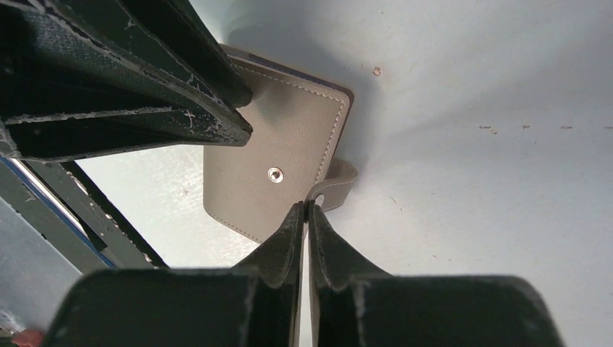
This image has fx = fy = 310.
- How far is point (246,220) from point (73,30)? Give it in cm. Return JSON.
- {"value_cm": 13.8}
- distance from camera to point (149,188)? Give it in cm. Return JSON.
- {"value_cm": 24.2}
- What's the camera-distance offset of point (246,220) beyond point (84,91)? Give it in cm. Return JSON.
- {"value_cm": 9.4}
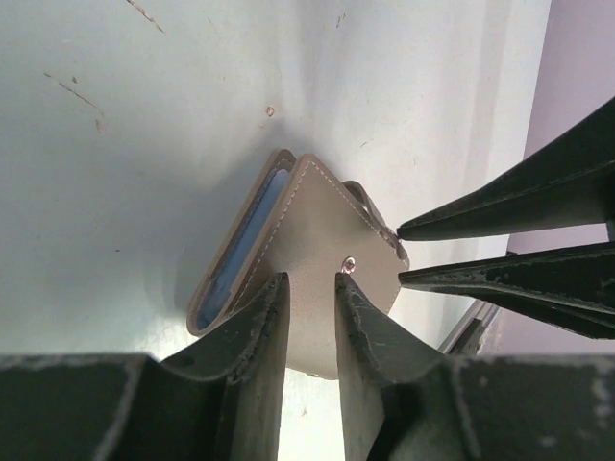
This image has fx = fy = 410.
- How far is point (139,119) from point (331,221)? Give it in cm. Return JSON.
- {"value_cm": 7.9}
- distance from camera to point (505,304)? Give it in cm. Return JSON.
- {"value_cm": 15.6}
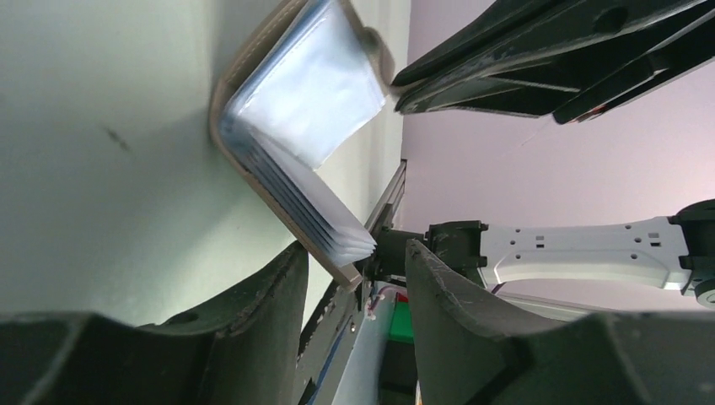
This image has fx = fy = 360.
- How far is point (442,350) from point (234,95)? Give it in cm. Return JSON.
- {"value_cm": 11.6}
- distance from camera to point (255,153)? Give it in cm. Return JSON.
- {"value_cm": 13.5}
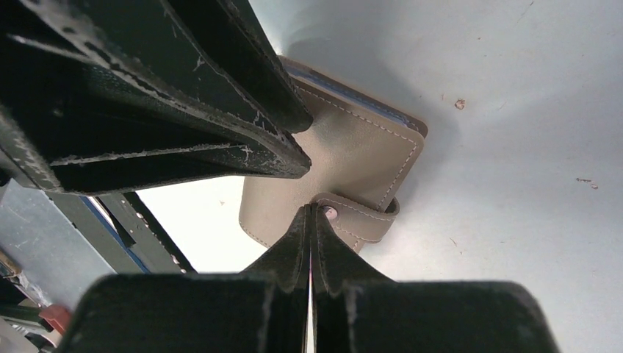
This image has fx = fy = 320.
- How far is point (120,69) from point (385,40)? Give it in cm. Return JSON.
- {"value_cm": 10.2}
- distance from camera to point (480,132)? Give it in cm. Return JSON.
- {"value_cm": 12.9}
